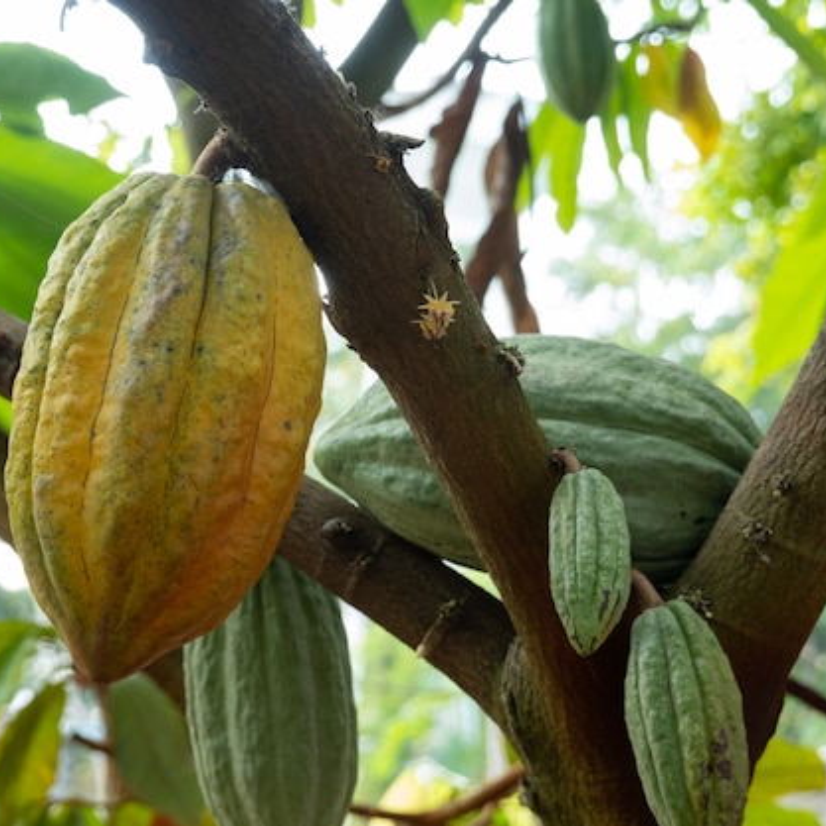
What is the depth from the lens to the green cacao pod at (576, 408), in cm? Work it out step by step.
Edge pixels: (320, 433), (743, 472)
True size parallel to the image plane ≈ 22.9 cm
Size in the image = √((743 − 320)² + (472 − 433)²) = 425 px
Focal length ≈ 1260 px
Distance = focal length × true size / size in the image = 1260 × 22.9 / 425 = 67.9 cm
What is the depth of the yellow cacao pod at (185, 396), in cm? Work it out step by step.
Edge pixels: (227, 181), (102, 685)
True size parallel to the image plane ≈ 19.0 cm
Size in the image = √((227 − 102)² + (685 − 181)²) = 519 px
Distance = focal length × true size / size in the image = 1260 × 19.0 / 519 = 46.1 cm
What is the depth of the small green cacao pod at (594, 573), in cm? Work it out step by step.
Edge pixels: (589, 467), (589, 656)
True size parallel to the image plane ≈ 7.4 cm
Size in the image = 656 − 467 = 189 px
Distance = focal length × true size / size in the image = 1260 × 7.4 / 189 = 49.3 cm
